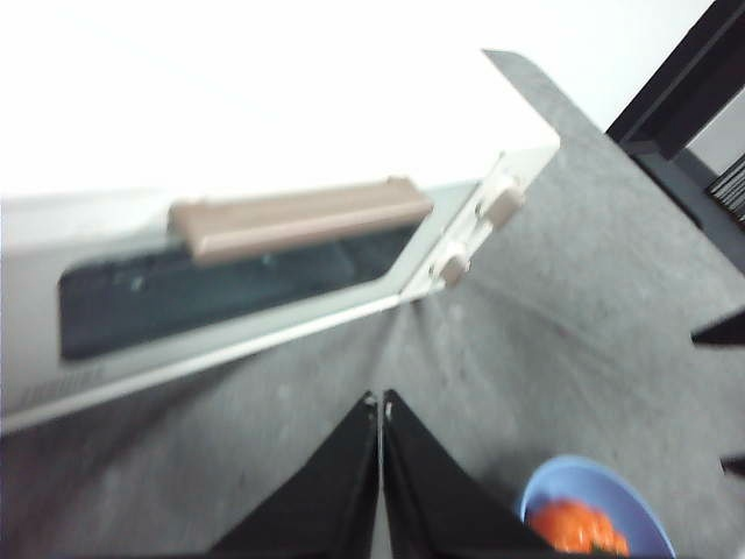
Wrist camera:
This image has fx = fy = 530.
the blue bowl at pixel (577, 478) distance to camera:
42 centimeters.
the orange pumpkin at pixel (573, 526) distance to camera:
37 centimeters.
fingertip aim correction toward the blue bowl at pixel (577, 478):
Right: 15 centimeters and down: 22 centimeters.
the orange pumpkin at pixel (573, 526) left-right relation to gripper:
Right.
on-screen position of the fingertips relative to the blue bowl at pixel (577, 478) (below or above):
Above.
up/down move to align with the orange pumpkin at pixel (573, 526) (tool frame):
Down: 22 centimeters.
